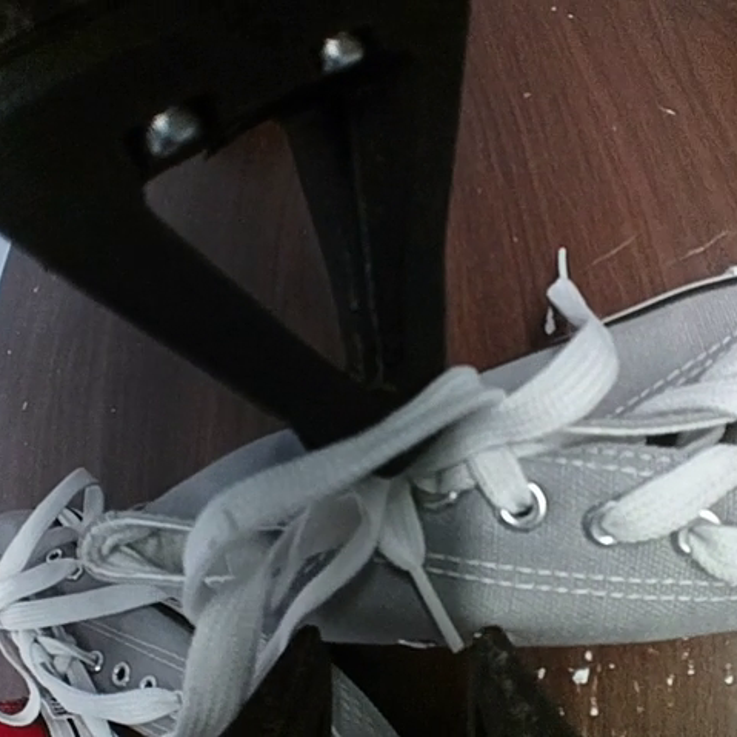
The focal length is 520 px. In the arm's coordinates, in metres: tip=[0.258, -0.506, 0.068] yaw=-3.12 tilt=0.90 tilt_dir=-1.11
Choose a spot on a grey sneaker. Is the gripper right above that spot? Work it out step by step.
Grey sneaker: at (97, 651)
Where the gripper would land: (404, 649)
Gap right in the picture ≈ -0.128 m
Gap up in the picture ≈ -0.022 m
Picture right, in the arm's axes = (cos(yaw), sin(yaw)) = (cos(-3.12), sin(-3.12)) = (-1.000, -0.022)
Picture up, in the arm's axes = (-sin(yaw), cos(yaw)) = (0.022, -1.000)
Move = gap right * picture right + gap up * picture up = -0.128 * (-1.000, -0.022) + (-0.022) * (0.022, -1.000) = (0.128, 0.025) m
New position = tip + move = (0.258, -0.506) + (0.128, 0.025) = (0.386, -0.481) m
Distance to move = sqrt(0.128^2 + 0.025^2) = 0.130 m
Lined up (within 0.02 m)? 0.130 >= 0.02, so no
